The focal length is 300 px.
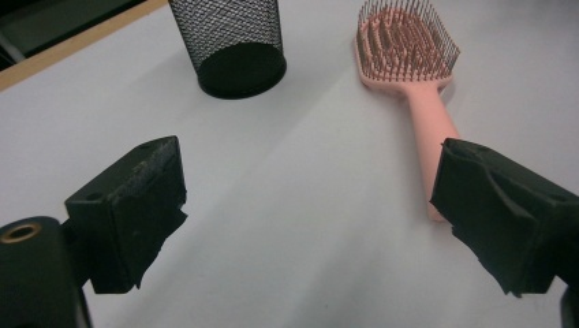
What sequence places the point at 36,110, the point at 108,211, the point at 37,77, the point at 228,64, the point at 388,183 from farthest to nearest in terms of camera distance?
1. the point at 37,77
2. the point at 36,110
3. the point at 228,64
4. the point at 388,183
5. the point at 108,211

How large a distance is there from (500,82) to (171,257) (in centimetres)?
27.4

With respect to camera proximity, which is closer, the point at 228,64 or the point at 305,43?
the point at 228,64

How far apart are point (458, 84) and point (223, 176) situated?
0.659ft

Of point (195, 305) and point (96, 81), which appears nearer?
point (195, 305)

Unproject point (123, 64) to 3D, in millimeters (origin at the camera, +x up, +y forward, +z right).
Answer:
(106, 314, -177)

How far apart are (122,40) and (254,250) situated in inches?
12.84

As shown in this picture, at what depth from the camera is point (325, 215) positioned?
0.572ft

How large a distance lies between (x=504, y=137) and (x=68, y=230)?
0.785 ft

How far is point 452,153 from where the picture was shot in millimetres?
84

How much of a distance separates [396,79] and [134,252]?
0.699 ft

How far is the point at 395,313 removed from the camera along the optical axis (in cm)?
13.7

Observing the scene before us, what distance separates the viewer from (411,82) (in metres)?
0.219

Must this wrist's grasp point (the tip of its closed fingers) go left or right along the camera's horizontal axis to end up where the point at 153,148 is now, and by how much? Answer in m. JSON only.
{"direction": "left", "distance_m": 0.049}

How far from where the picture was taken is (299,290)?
14.9 centimetres

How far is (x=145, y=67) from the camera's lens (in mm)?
306

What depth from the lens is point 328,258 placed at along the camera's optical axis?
0.516 feet

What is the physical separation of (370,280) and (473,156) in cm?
9.2

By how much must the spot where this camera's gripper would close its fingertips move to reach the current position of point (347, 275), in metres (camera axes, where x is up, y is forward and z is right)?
(-0.055, 0.039, 0.020)

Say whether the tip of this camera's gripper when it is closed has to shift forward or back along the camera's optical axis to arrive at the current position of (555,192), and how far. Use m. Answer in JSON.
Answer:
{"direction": "back", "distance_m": 0.049}

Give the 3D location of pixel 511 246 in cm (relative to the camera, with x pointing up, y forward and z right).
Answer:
(-1.9, 6.6, 5.0)

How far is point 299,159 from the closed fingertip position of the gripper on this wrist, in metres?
0.093

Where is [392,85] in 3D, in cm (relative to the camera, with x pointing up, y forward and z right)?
(6.0, 22.6, 7.9)

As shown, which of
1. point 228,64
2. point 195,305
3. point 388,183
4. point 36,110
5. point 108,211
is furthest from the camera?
point 36,110

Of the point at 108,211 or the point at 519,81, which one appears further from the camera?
the point at 519,81

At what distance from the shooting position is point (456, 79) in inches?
9.61

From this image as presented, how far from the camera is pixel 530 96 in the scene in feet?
0.732
